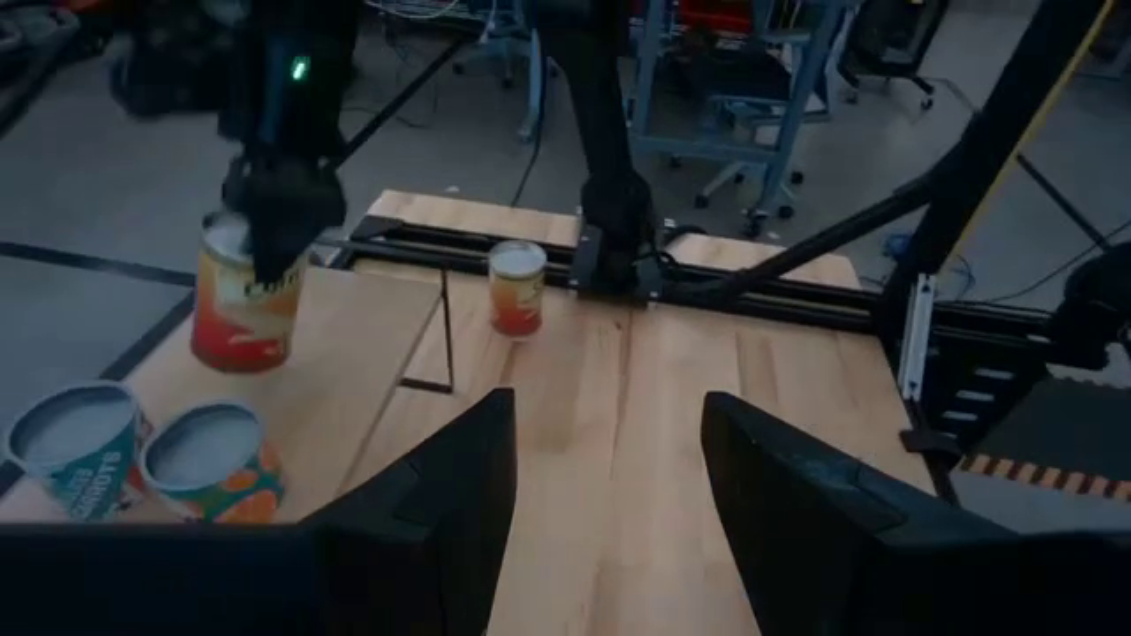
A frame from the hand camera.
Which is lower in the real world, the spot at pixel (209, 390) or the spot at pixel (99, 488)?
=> the spot at pixel (209, 390)
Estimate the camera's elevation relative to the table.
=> approximately 50.0 centimetres
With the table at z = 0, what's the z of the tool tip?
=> approximately 41.3 centimetres
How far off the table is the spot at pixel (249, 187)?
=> approximately 34.8 centimetres
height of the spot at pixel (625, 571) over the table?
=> approximately 0.0 centimetres
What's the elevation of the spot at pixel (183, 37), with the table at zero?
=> approximately 40.1 centimetres
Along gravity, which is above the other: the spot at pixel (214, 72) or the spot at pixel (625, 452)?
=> the spot at pixel (214, 72)
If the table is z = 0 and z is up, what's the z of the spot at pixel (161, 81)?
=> approximately 38.2 centimetres
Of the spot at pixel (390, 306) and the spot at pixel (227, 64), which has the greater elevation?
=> the spot at pixel (227, 64)
